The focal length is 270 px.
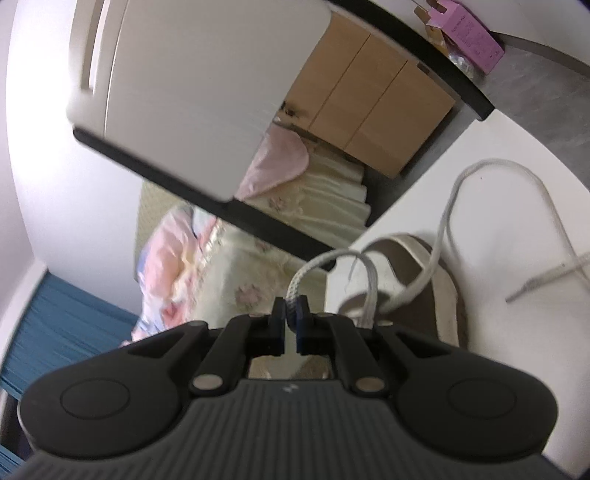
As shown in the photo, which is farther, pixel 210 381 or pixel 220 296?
pixel 220 296

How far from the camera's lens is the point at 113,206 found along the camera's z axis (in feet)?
5.652

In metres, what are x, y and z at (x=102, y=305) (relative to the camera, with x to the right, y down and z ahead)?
(-2.254, 0.818, 2.699)

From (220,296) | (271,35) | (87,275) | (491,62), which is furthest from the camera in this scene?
(87,275)

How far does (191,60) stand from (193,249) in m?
0.896

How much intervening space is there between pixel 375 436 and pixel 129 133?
0.421 meters

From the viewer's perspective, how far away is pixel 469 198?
22.4 cm

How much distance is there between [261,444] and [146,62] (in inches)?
14.39

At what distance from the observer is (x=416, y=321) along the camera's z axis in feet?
0.570

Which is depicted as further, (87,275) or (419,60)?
(87,275)

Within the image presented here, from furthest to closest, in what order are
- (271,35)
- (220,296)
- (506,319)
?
1. (220,296)
2. (271,35)
3. (506,319)

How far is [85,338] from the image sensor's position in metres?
2.380

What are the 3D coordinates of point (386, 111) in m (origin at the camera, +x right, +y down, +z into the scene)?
(0.328, -0.424, 0.815)

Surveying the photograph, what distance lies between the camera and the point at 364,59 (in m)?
0.698

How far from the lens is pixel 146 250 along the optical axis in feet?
3.786

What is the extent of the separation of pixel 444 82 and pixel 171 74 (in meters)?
0.300

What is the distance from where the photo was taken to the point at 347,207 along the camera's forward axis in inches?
34.30

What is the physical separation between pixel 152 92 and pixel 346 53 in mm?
661

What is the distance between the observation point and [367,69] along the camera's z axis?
0.721 meters

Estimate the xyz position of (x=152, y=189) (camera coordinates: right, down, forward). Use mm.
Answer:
(-802, -282, 1459)

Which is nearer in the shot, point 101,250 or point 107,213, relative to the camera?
point 107,213

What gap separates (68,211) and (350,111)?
7.529 ft

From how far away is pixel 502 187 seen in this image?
188mm
